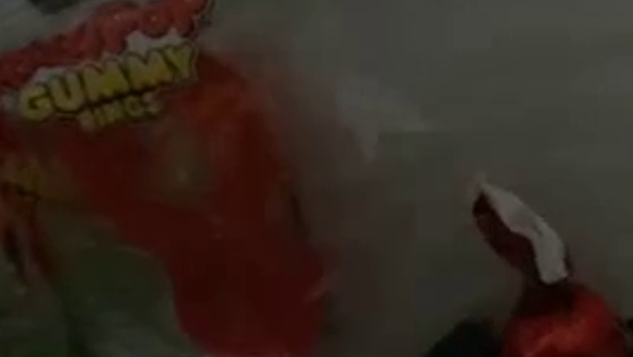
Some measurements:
**Question:** Find the depth of the point at (175, 114).
Options: 19.7 centimeters | 9.9 centimeters
**Answer:** 9.9 centimeters

**Question:** Find the depth of the point at (10, 157).
Options: 10.7 centimeters | 19.1 centimeters
**Answer:** 10.7 centimeters

**Question:** Let me know whether the point at (138, 13) is farther from the camera than 4.6 centimeters.
Options: No | Yes
**Answer:** Yes

**Question:** Estimate the camera's range to the point at (612, 180).
Options: 15.9 centimeters | 9.4 centimeters
**Answer:** 9.4 centimeters

